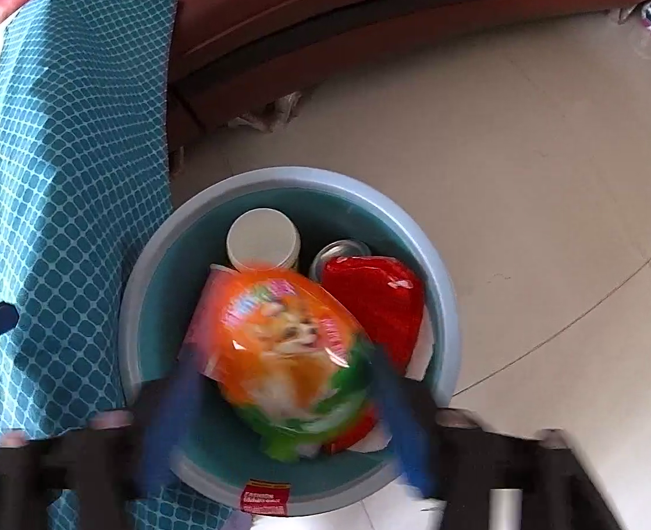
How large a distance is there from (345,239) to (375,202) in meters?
0.059

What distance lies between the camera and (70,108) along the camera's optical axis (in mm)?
216

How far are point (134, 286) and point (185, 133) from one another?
0.491 metres

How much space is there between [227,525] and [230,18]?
0.576m

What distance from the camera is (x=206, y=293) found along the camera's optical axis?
0.290 metres

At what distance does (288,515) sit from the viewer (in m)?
0.181

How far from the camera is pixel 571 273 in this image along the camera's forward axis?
0.594m

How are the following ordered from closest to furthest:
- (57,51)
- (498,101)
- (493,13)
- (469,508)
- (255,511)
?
(469,508)
(255,511)
(57,51)
(493,13)
(498,101)

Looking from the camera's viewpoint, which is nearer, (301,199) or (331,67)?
(301,199)

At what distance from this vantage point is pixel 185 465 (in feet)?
0.651

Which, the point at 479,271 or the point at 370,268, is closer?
the point at 370,268

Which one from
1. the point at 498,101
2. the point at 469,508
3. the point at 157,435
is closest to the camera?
the point at 469,508

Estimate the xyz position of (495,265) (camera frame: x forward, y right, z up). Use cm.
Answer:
(62.3, 32.1, -0.2)

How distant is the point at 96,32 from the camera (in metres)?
0.274

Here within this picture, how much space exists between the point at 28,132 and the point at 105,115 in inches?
2.97

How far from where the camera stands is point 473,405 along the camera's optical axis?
566 mm

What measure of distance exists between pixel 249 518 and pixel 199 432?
3.79 inches

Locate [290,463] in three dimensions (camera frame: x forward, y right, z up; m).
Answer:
(0.249, -0.024, -0.155)

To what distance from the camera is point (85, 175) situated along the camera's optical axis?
21.3 cm

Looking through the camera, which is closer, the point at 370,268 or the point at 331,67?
the point at 370,268

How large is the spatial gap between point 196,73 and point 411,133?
0.445 m

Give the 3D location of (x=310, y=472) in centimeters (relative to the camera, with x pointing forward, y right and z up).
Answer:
(22.8, -0.7, -15.0)

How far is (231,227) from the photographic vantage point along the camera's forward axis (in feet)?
0.879
